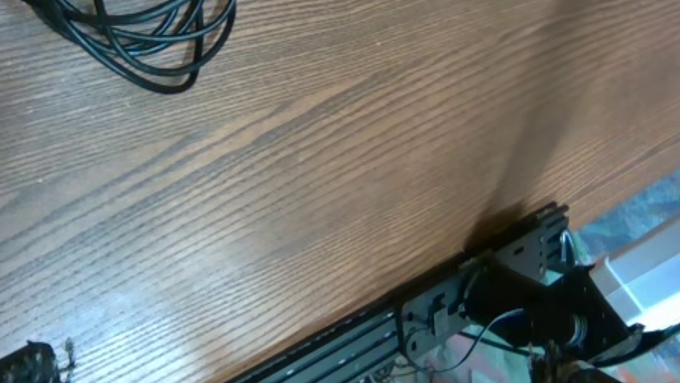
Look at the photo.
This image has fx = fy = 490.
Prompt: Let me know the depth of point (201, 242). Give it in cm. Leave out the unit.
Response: 35.1

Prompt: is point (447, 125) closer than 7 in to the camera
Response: No.

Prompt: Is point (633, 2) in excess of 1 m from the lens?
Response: No.

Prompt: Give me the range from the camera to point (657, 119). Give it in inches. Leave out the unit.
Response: 25.9

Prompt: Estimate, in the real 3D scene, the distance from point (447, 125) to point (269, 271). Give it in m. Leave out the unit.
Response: 0.206

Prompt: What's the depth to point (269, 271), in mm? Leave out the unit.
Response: 392

